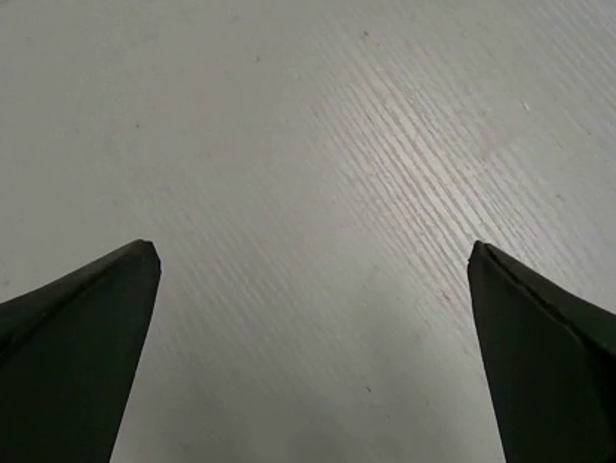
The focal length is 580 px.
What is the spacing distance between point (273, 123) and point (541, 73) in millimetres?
128

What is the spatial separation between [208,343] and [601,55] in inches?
8.86

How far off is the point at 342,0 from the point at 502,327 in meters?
0.206

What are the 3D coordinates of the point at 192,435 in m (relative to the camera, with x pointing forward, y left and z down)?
(0.263, 0.050, 0.089)

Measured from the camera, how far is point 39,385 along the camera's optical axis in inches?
3.77

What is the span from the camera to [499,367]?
12.6 cm

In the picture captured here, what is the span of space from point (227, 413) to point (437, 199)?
0.436 feet

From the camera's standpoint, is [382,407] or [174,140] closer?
[382,407]

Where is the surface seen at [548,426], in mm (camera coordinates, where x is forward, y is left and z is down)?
(98, -41, 33)

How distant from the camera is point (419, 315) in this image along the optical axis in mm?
257

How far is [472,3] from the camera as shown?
270 millimetres

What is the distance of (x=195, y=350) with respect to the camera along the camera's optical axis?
0.267m

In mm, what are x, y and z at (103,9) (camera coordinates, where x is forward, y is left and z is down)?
(293, 104, -113)

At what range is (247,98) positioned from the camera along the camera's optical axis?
27.8cm

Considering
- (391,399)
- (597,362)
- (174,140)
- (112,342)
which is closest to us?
(597,362)

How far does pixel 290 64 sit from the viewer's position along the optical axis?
0.277 m

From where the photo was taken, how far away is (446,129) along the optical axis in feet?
0.868

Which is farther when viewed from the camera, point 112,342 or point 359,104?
point 359,104

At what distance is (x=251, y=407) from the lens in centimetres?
26.1

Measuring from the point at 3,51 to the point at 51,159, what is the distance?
0.065 meters

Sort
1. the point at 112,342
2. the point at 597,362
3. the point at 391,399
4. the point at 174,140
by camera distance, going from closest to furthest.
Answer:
the point at 597,362
the point at 112,342
the point at 391,399
the point at 174,140

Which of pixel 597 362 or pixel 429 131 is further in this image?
pixel 429 131

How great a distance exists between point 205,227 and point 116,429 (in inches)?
5.89
